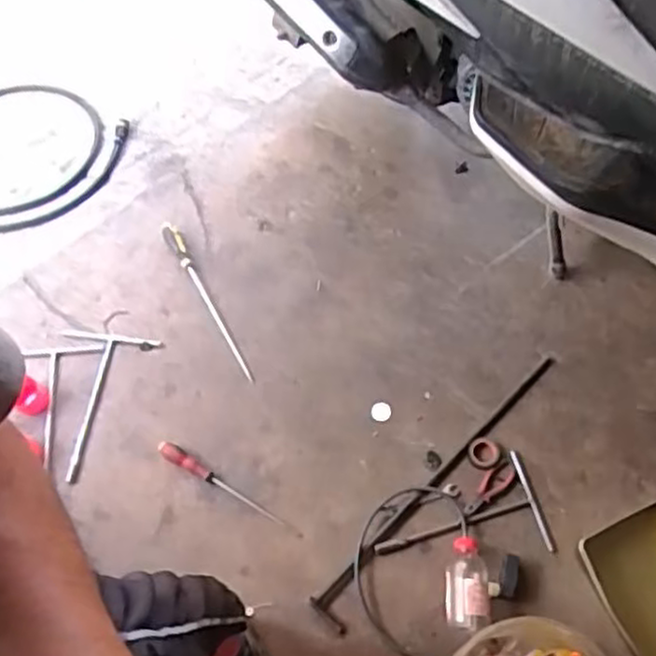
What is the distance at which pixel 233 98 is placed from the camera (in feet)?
6.031

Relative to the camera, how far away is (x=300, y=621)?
1251 millimetres

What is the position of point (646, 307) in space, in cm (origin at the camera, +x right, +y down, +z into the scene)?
(65.7, -3.9, 147.9)

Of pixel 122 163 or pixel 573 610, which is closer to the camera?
pixel 573 610

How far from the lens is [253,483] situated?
1373 millimetres

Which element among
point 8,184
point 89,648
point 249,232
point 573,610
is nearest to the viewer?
point 89,648

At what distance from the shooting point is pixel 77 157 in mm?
1824

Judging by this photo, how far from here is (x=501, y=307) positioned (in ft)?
4.931

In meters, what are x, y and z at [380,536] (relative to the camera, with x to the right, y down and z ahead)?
(0.097, 0.384, 1.309)

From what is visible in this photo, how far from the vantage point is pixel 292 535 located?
4.320 feet

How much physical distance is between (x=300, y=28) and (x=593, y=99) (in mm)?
511

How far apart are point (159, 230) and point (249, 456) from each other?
0.535 m

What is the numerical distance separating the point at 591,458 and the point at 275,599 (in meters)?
0.654

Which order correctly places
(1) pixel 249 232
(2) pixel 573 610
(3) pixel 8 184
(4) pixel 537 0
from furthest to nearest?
(3) pixel 8 184
(1) pixel 249 232
(2) pixel 573 610
(4) pixel 537 0

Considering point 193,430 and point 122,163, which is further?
point 122,163

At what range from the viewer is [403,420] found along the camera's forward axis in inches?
55.85

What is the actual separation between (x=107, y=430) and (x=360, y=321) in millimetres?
539

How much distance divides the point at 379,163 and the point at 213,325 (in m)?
0.508

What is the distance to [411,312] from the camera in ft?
4.970

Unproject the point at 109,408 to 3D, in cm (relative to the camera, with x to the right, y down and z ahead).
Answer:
(-42.2, 16.4, 147.4)

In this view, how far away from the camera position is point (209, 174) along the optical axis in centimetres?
172.2

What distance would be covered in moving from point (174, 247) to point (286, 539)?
668 mm

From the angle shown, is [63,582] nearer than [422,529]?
Yes
